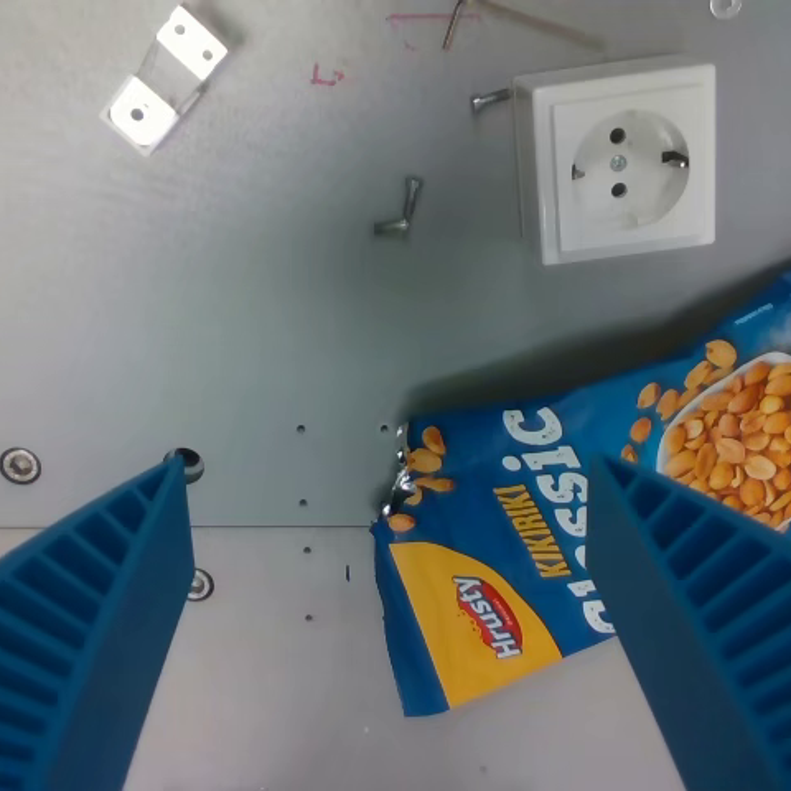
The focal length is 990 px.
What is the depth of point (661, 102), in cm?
37.1
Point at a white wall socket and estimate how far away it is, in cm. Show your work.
Pixel: (613, 135)
Edge pixels: (610, 65), (628, 252)
Size in the image = √((628 - 610)² + (252 - 65)²) = 188 px
Physical size ≈ 7.1 cm
Distance = focal length × physical size / size in the image = 990 × 7.1 / 188 = 37.4 cm
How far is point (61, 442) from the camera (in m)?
0.489
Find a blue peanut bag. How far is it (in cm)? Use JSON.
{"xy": [763, 419], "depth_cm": 43.8}
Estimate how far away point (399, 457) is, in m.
0.460
